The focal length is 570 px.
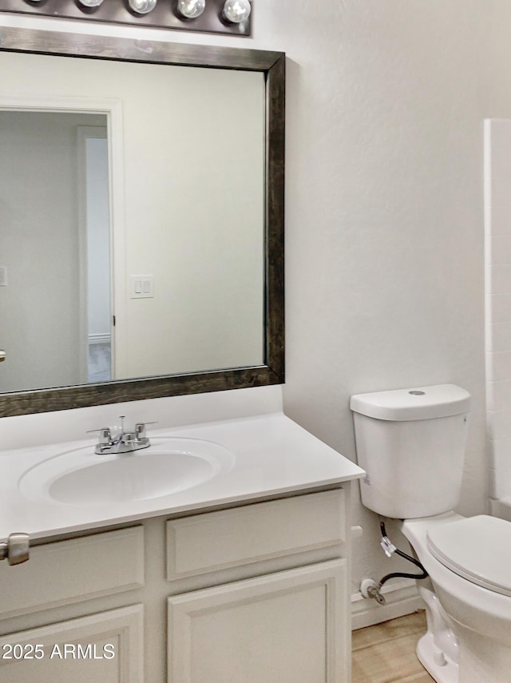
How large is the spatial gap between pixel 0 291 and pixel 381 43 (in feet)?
4.60

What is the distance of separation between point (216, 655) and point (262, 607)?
0.45 ft

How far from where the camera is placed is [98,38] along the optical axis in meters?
1.50

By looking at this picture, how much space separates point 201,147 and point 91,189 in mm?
343

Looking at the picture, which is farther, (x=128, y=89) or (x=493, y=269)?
(x=493, y=269)

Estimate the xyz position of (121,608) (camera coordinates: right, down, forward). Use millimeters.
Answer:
(-275, 549, 1173)

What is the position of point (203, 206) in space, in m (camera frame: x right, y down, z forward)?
(-0.15, -0.40, 1.68)

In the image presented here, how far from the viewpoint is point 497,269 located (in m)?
2.08

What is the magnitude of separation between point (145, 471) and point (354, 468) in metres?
0.55

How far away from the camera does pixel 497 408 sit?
2.12 m

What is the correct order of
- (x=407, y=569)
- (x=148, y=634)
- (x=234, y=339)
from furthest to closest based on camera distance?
(x=407, y=569)
(x=234, y=339)
(x=148, y=634)

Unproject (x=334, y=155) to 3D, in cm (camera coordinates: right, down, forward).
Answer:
(25, -59, 181)

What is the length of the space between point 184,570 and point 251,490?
218mm

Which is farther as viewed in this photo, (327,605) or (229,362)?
(229,362)

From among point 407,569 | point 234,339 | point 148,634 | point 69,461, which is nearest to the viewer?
point 148,634

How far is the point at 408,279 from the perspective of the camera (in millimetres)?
1962

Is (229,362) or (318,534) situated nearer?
(318,534)

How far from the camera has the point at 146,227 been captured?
63.7 inches

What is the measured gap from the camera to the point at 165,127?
1.62m

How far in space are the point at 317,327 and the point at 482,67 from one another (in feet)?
3.61

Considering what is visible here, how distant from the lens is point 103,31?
5.02 ft

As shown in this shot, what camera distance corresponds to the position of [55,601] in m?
1.12

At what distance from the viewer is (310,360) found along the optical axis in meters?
1.84
